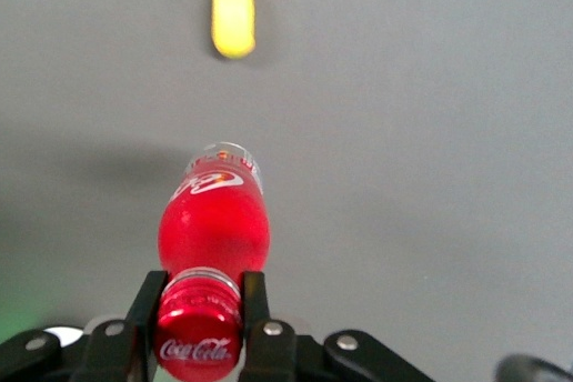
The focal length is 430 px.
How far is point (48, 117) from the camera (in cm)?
50.2
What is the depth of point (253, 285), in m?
0.134
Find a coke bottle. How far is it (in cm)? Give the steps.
Position in the image: (214, 229)
Edges: (162, 261), (264, 265)
Size in pixels = sqrt((264 - 162)^2 + (265 - 261)^2) = 102 px
Physical size ≈ 3.8 cm
Depth = focal length * physical size / size in pixels = 430 * 3.8 / 102 = 16.0 cm
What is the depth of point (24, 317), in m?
0.578
